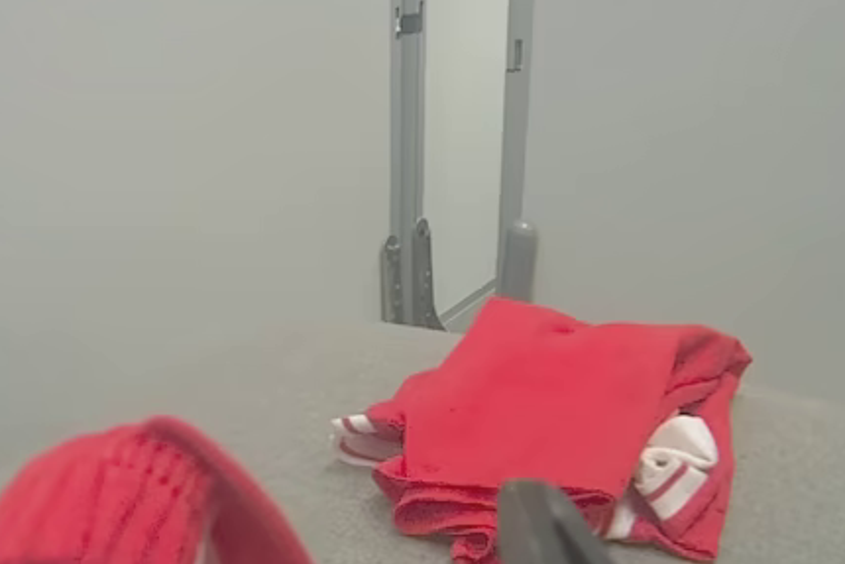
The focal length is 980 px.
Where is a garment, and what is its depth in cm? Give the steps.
Position in the image: (582, 405)
Opposite edges: (347, 417), (732, 473)
Size in the image = √((732 - 347)² + (473 - 417)²) = 389 px
True size ≈ 16.7 cm
Depth = focal length × true size / size in the image = 980 × 16.7 / 389 = 42.1 cm
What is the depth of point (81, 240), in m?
0.851
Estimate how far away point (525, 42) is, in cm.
112.3
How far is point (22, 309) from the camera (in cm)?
81.7
